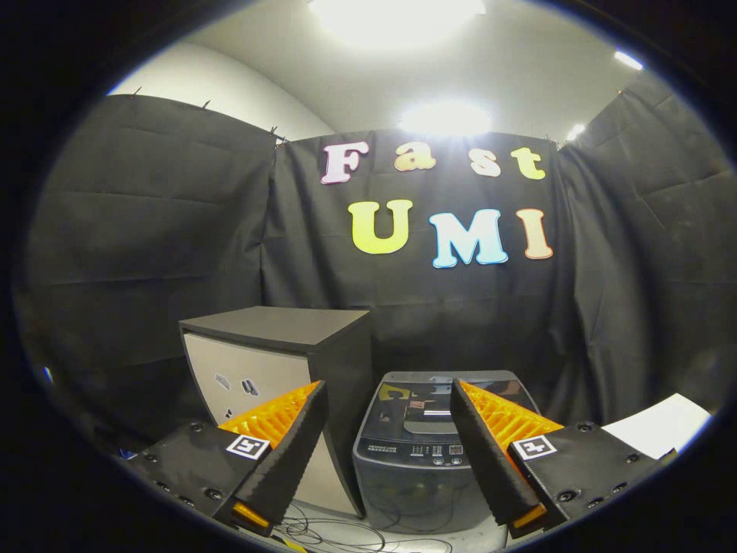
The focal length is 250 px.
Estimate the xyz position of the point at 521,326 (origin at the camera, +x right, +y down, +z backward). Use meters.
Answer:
(0.729, 0.269, -1.024)

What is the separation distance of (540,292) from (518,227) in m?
0.389

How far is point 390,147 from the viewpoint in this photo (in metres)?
1.293

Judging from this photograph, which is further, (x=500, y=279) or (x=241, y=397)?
(x=500, y=279)

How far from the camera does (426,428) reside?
1.315 feet

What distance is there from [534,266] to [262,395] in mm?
1249

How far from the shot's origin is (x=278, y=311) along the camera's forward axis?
64.9cm

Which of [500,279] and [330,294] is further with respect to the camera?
[330,294]

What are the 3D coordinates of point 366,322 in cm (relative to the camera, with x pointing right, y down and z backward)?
(-0.6, 13.0, -61.5)

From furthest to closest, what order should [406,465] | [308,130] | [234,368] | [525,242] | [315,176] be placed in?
1. [308,130]
2. [315,176]
3. [525,242]
4. [234,368]
5. [406,465]

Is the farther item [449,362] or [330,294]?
[330,294]

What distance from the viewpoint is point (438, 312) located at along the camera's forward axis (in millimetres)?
1111

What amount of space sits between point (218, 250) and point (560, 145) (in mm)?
2164

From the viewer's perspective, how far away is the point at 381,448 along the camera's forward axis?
0.350 m

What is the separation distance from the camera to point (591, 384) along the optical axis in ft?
2.146

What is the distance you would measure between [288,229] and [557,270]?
140.6 centimetres

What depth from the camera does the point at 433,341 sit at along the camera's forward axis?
109.8 cm

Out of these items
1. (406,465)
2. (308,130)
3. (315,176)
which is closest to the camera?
(406,465)

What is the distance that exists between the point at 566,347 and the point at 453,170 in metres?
1.254

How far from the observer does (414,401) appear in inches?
20.16

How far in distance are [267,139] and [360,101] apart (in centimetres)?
158.2

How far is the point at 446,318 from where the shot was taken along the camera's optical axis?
1.097 m

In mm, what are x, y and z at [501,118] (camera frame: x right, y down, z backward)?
(1476, -2182, -2074)
